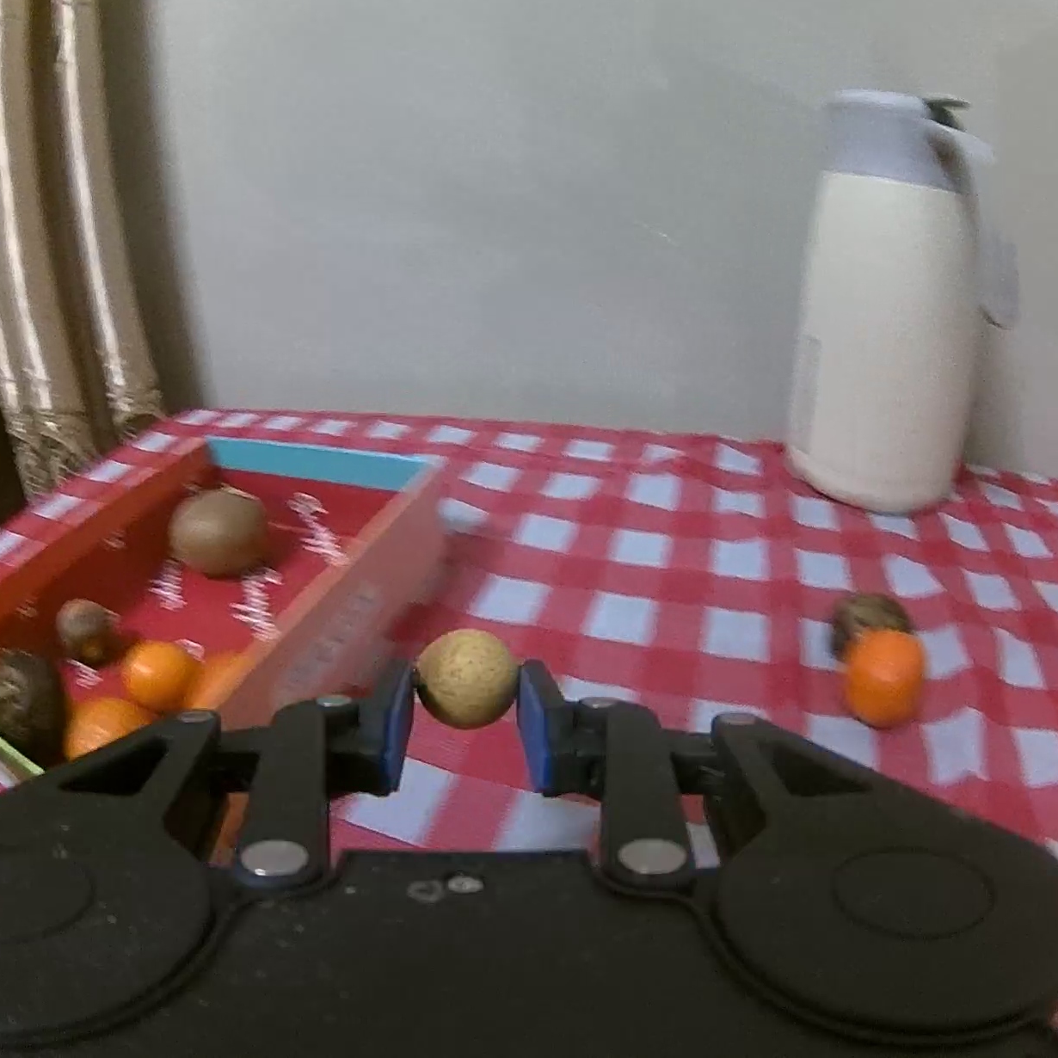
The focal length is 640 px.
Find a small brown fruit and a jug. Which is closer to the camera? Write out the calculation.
Small brown fruit: pixel (465, 671), depth ≈ 12.5 cm
Jug: pixel (905, 263), depth ≈ 27.8 cm
Depths: 12.5 < 27.8
Closer to the camera: small brown fruit
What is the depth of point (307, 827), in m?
0.06
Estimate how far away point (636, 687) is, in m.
0.26
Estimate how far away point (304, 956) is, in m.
0.04
